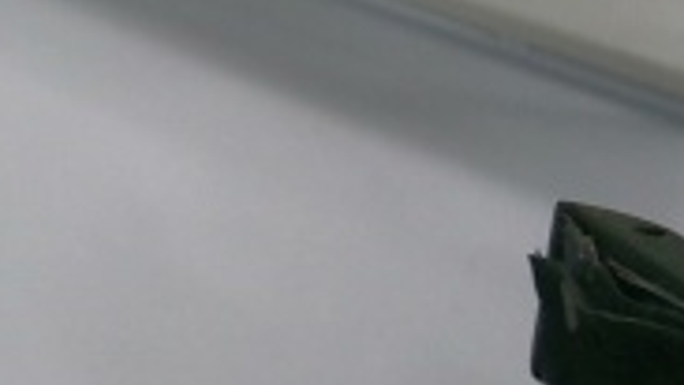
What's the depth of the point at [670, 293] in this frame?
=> 8.4 cm
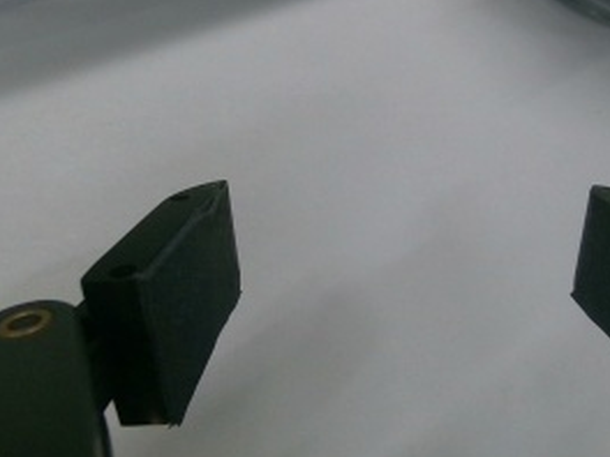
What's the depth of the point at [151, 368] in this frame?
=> 7.7 cm
